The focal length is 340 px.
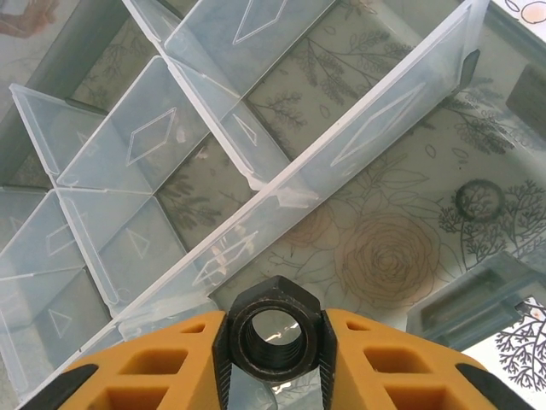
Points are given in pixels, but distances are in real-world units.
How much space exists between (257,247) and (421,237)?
0.219 ft

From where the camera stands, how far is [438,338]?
0.284 feet

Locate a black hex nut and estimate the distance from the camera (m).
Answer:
(275, 295), 0.084 m

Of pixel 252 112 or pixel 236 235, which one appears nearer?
pixel 236 235

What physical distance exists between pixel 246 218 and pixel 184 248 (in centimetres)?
8.6

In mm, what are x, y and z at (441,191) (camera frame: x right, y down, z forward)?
(64, -5, 128)

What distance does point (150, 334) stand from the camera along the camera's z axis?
0.250 ft

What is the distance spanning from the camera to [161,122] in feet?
0.479

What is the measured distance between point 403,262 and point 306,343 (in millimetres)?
66

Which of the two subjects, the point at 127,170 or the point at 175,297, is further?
the point at 127,170

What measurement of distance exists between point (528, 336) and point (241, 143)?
11.9 cm

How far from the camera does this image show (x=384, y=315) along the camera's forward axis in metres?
0.135

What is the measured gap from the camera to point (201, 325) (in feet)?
0.268

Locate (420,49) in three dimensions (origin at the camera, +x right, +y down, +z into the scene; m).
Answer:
(0.035, -0.037, 0.080)

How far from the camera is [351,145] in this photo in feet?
0.351

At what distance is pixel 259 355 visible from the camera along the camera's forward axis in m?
0.089

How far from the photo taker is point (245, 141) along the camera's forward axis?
119mm

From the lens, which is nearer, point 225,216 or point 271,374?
point 271,374
